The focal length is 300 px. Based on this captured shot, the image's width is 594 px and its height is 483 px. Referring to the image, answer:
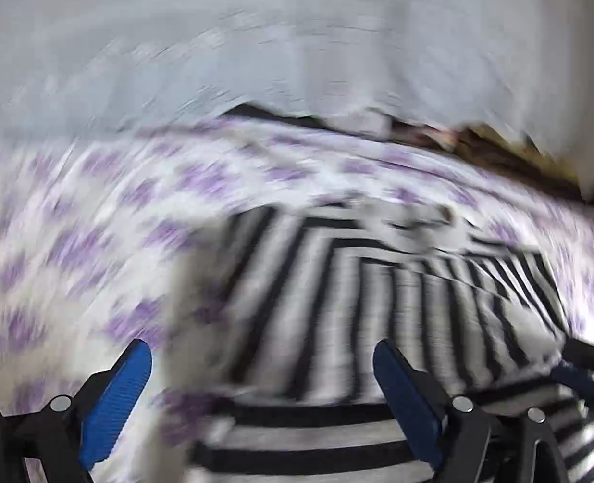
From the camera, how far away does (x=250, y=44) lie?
0.423 m

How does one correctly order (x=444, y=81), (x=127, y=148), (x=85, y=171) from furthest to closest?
(x=444, y=81), (x=127, y=148), (x=85, y=171)

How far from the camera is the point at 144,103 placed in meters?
0.455

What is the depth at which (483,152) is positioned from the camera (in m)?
0.514

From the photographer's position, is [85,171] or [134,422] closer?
[134,422]

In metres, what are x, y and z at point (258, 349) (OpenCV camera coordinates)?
(-0.023, 0.067, 0.174)

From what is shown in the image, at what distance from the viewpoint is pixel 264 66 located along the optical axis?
45.0 centimetres

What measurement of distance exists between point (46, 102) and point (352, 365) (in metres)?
0.698

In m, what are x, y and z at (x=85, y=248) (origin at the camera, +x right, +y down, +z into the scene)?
(-0.182, 0.003, 0.209)

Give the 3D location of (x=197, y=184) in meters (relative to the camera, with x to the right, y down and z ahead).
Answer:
(-0.109, -0.064, 0.310)

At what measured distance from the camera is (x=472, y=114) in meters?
0.456

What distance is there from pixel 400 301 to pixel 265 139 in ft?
0.952

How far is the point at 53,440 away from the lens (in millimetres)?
41

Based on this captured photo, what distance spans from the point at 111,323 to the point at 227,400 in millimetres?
94

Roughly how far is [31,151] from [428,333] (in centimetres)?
63.5

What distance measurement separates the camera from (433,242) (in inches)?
11.55

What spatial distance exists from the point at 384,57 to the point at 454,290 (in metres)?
0.404

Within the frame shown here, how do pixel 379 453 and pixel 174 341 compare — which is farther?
pixel 174 341

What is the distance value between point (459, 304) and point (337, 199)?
17.4cm

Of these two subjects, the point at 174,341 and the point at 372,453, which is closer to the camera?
the point at 372,453

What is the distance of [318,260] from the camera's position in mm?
254

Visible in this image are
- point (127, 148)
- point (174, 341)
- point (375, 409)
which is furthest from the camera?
point (127, 148)

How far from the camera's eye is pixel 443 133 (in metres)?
0.500
